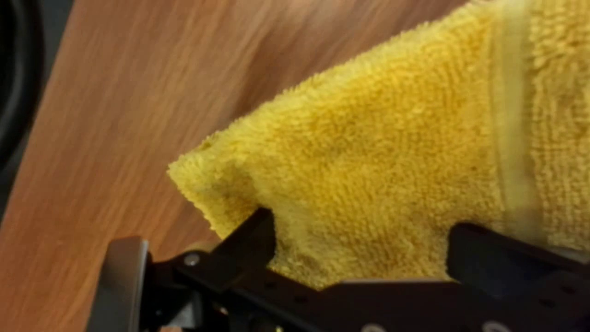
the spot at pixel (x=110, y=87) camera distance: 16.3 centimetres
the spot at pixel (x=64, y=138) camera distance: 17.7 centimetres
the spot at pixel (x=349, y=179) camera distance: 13.3 centimetres
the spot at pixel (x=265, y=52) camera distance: 14.4 centimetres
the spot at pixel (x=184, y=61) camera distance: 15.2 centimetres
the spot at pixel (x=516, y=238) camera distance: 11.3 centimetres
